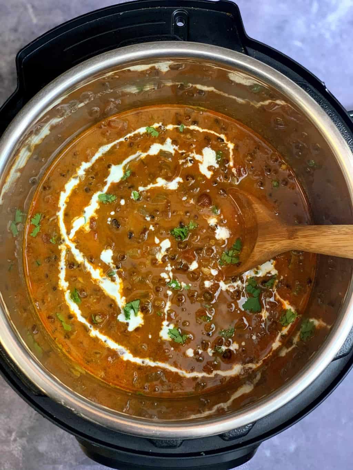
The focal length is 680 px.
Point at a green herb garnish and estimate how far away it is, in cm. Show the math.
Position in the image: (253, 300)
Endpoints: (252, 277), (252, 313)
Span in the image = 313 − 277 = 36 px
Physical span ≈ 2.6 cm
Distance from the camera = focal length × physical span ÷ span in the image = 680 × 2.6 ÷ 36 = 49.1 cm
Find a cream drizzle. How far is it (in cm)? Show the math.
Position in the image: (118, 284)
Endpoints: (99, 149), (157, 365)
Span in the image = √((157 − 99)² + (365 − 149)²) = 224 px
Physical span ≈ 16.1 cm
Distance from the camera = focal length × physical span ÷ span in the image = 680 × 16.1 ÷ 224 = 48.9 cm
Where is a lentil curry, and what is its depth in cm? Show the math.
Position in the image: (167, 255)
Endpoints: (91, 128), (249, 398)
Span in the image = √((249 − 91)² + (398 − 128)²) = 313 px
Physical span ≈ 22.6 cm
Distance from the camera = focal length × physical span ÷ span in the image = 680 × 22.6 ÷ 313 = 49.1 cm
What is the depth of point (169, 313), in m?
0.489
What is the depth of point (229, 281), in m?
0.491
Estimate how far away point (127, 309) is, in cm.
48.6
